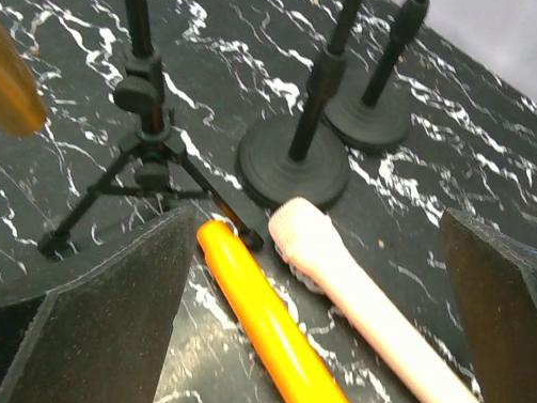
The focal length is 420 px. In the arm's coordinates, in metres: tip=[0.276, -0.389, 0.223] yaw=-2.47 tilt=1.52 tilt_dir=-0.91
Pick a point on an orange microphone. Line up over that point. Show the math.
Orange microphone: pixel (313, 397)
Where the gripper would land: (252, 344)
Error right in the picture ≈ 0.041 m
Error up in the picture ≈ -0.033 m
Picture right, in the arm's axes = (cos(yaw), sin(yaw)) = (cos(-2.47), sin(-2.47)) = (-0.783, -0.622)
Picture up, in the arm's axes = (-sin(yaw), cos(yaw)) = (0.622, -0.783)
Move = error right × picture right + error up × picture up = 0.041 × (-0.783, -0.622) + (-0.033) × (0.622, -0.783) = (-0.053, 0.000) m
New position = tip + move = (0.276, -0.389) + (-0.053, 0.000) = (0.223, -0.389) m
Length of the move = √((-0.053)² + 0.000²) = 0.053 m
Lined up before moving (within 0.02 m)? 0.053 ≥ 0.02, so no
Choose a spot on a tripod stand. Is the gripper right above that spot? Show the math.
Tripod stand: pixel (156, 143)
Where the gripper would land: (252, 344)
Error right in the picture ≈ -0.082 m
Error up in the picture ≈ 0.099 m
Picture right, in the arm's axes = (cos(yaw), sin(yaw)) = (cos(-2.47), sin(-2.47)) = (-0.783, -0.622)
Picture up, in the arm's axes = (-sin(yaw), cos(yaw)) = (0.622, -0.783)
Move = error right × picture right + error up × picture up = -0.082 × (-0.783, -0.622) + 0.099 × (0.622, -0.783) = (0.126, -0.027) m
New position = tip + move = (0.276, -0.389) + (0.126, -0.027) = (0.402, -0.416) m
Length of the move = √(0.126² + (-0.027)²) = 0.129 m
Lined up (within 0.02 m)? 0.129 ≥ 0.02, so no
